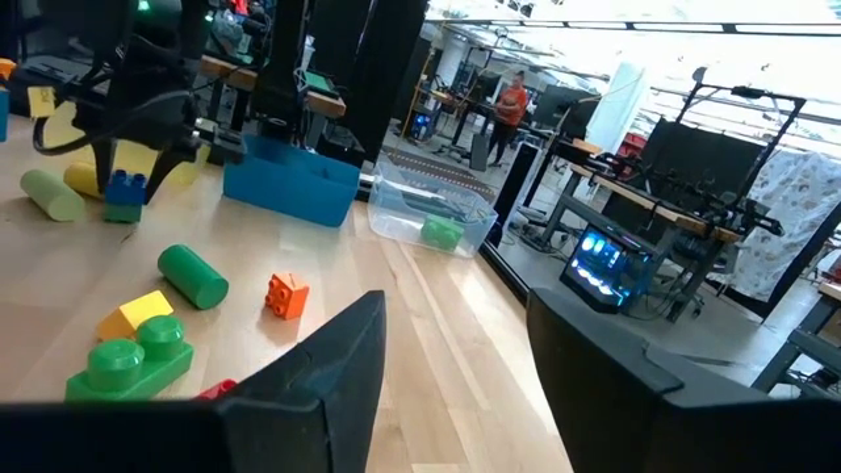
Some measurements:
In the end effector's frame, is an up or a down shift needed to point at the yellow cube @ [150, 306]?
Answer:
For pointing at the yellow cube @ [150, 306], the required vertical shift in the gripper's frame is down.
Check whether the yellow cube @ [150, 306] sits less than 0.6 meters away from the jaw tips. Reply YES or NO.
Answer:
YES
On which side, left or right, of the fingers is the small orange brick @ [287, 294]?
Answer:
Easy: left.
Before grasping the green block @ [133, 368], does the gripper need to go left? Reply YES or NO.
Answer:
YES
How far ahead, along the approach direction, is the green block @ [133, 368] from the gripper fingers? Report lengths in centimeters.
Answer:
Approximately 10.4 centimeters.
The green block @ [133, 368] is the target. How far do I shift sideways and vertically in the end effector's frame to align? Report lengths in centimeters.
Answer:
It's 17.0 centimeters left and 10.0 centimeters down in the gripper's frame.
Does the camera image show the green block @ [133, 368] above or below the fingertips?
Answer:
The green block @ [133, 368] appears below the fingertips in the camera image.
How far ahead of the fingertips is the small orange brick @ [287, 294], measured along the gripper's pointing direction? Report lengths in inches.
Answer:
9.3 inches forward.
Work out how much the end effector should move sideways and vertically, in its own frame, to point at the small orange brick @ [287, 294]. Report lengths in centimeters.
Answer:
Shift 12.0 centimeters left and 12.4 centimeters down.
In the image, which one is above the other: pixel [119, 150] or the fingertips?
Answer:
Pixel [119, 150] appears above the fingertips in the image.
